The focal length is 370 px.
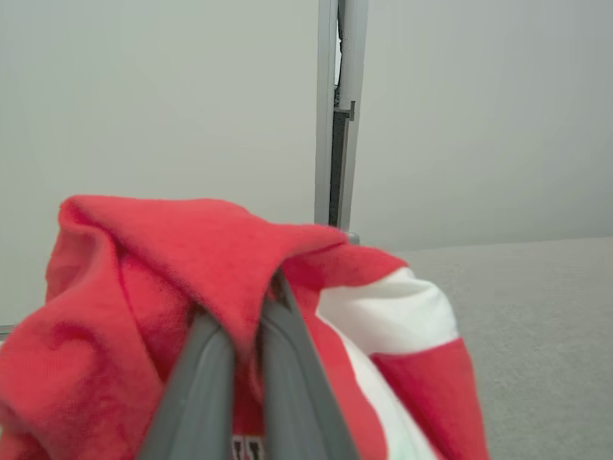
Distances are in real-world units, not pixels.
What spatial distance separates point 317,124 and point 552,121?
0.46 m

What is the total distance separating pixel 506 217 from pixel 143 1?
2.690 feet

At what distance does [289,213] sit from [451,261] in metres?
0.35

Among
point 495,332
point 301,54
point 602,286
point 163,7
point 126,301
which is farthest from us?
point 301,54

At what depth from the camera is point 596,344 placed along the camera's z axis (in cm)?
32.1

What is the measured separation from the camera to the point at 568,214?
884 millimetres

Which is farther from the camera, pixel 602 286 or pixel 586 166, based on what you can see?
pixel 586 166

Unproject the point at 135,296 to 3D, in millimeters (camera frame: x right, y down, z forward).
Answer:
(-39, 15, 79)

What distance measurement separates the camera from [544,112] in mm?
759

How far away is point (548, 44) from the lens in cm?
70.2

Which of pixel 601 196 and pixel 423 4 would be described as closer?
pixel 423 4

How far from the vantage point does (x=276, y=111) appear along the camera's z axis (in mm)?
653

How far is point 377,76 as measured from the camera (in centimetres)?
66.5

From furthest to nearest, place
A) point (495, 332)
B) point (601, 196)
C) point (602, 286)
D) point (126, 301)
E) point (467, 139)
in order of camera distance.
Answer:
point (601, 196) > point (467, 139) > point (602, 286) > point (495, 332) > point (126, 301)

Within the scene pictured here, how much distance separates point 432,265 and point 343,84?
37.2 cm

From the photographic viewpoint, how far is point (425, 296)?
0.12 metres

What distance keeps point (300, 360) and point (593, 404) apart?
299mm

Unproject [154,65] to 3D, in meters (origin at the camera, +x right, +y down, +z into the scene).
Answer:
(-0.250, -0.272, 0.576)

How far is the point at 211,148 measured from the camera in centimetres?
65.4

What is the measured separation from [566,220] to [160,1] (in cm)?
93.4

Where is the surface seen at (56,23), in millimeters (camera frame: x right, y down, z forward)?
(-389, -326, 517)

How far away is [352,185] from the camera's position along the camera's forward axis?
29.45 inches

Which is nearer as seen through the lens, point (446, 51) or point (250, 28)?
point (250, 28)
